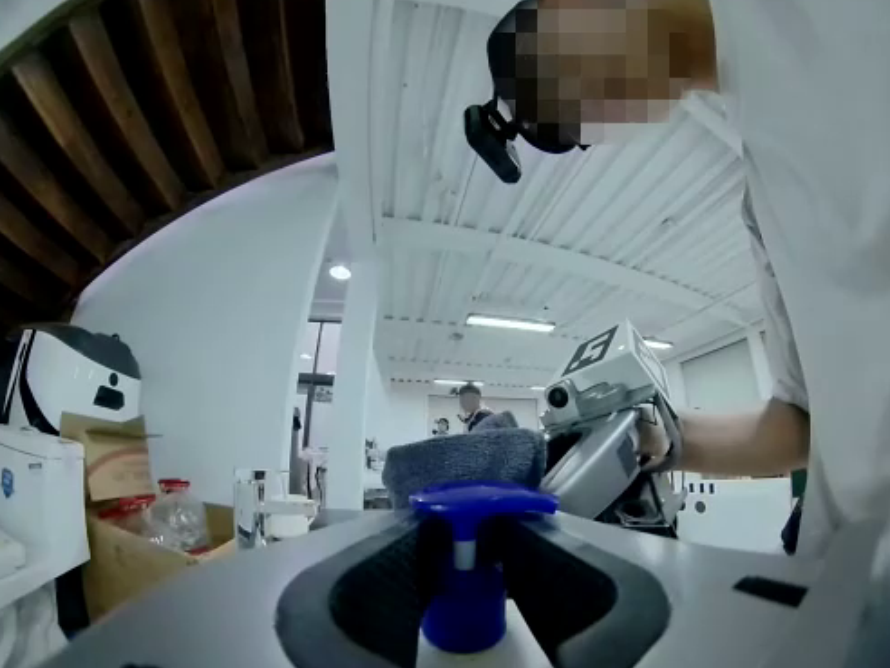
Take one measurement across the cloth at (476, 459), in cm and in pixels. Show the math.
Physical size ≈ 7.2 cm
Edges: (381, 475), (546, 449)
Size in pixels = √((546 - 381)² + (475 - 449)²) = 167 px
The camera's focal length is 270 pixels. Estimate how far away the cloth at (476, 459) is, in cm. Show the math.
Distance from the camera = focal length · physical size / size in pixels = 270 · 7.2 / 167 = 11.6 cm
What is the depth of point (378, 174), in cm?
153.9
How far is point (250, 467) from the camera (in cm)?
95.1
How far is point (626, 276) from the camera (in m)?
2.685
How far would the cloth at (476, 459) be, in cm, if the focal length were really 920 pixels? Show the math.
Distance from the camera = focal length · physical size / size in pixels = 920 · 7.2 / 167 = 39.7 cm
